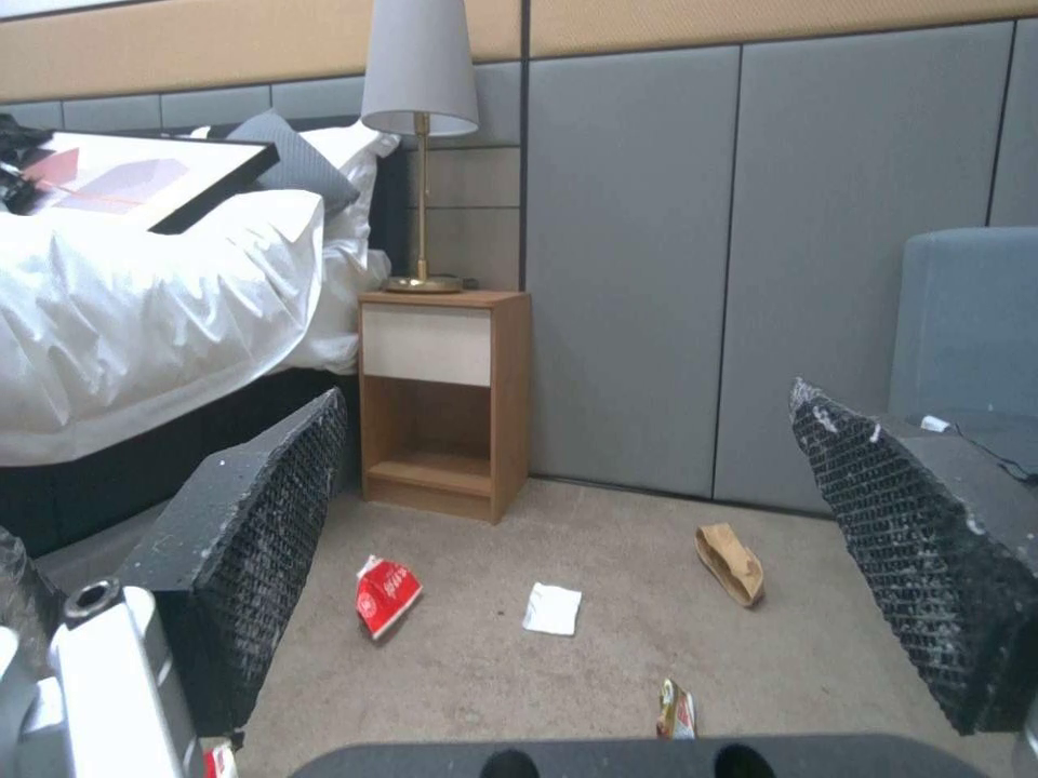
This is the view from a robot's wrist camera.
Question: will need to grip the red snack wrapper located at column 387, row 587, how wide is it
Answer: 11.0 centimeters

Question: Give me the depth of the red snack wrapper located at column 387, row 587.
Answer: 90.8 centimeters

